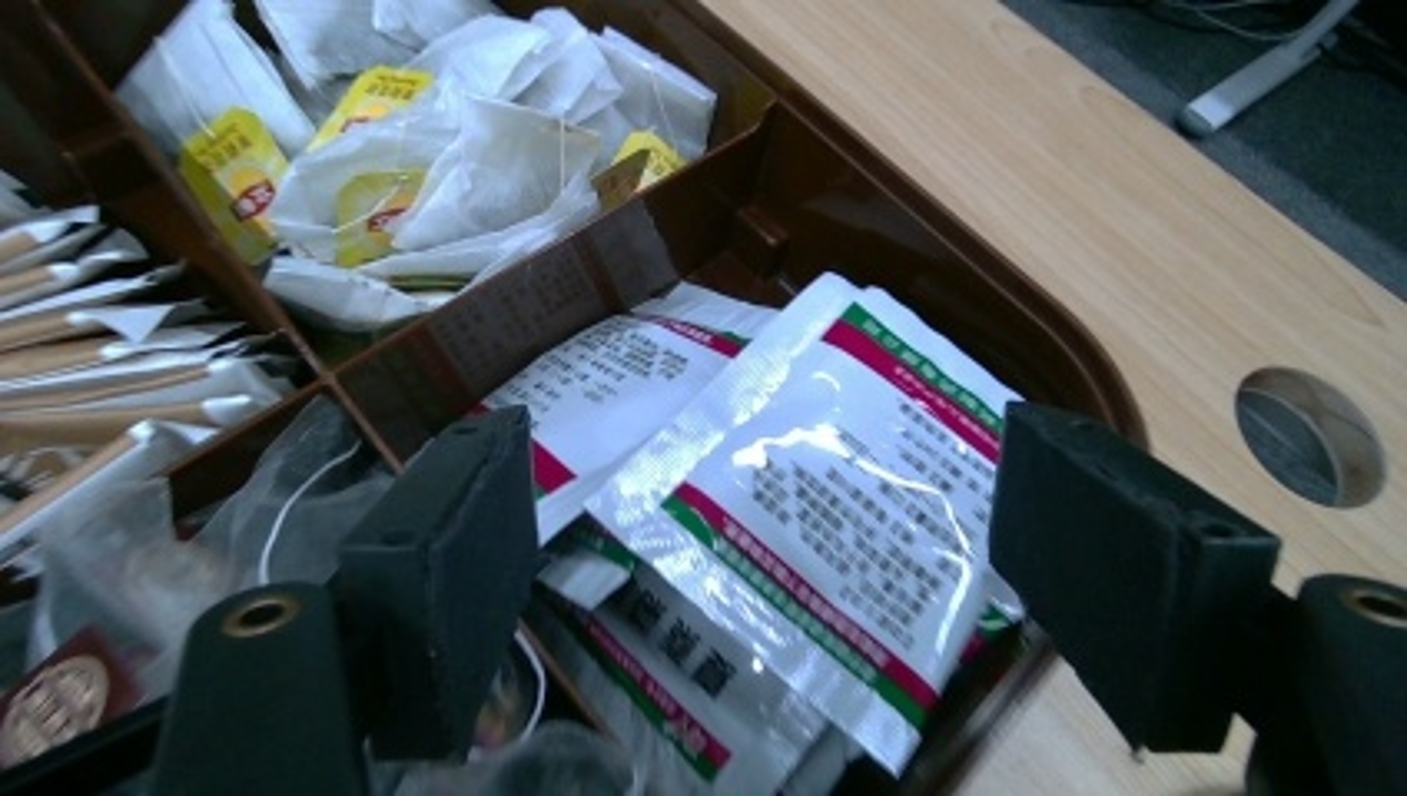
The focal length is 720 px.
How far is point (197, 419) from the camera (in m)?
0.130
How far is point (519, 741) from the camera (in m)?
0.114
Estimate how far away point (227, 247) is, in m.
0.148
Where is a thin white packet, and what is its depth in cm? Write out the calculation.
Location: (804, 499)
Endpoints: (717, 382), (979, 607)
Span in pixels = √((979 − 717)² + (607 − 382)²) = 345 px
Physical span ≈ 6.4 cm
Depth = focal length × physical span ÷ span in pixels = 720 × 6.4 ÷ 345 = 13.4 cm
